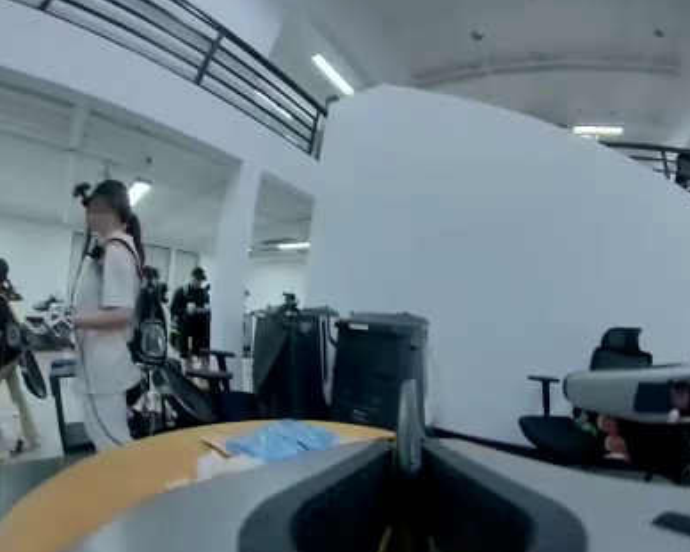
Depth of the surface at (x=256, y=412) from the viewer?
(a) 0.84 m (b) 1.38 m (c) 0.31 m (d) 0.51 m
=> (b) 1.38 m
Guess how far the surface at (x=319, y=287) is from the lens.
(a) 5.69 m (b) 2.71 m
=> (b) 2.71 m
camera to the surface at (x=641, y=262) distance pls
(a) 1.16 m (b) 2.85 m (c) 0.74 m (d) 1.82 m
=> (a) 1.16 m
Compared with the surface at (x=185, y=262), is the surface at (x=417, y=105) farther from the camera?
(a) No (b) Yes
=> (a) No
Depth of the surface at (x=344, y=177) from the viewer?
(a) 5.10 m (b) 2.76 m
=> (b) 2.76 m
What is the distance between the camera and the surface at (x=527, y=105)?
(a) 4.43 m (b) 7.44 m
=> (a) 4.43 m
